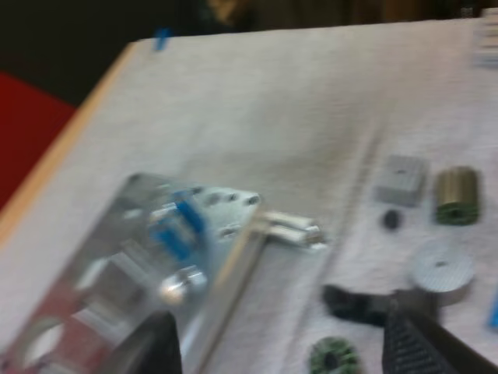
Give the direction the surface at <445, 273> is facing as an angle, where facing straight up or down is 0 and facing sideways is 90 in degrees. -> 6
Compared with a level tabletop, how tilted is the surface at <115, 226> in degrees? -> 2
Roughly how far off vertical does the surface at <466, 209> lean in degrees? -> 2
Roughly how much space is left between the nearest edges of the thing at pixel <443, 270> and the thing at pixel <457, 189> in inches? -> 1.0
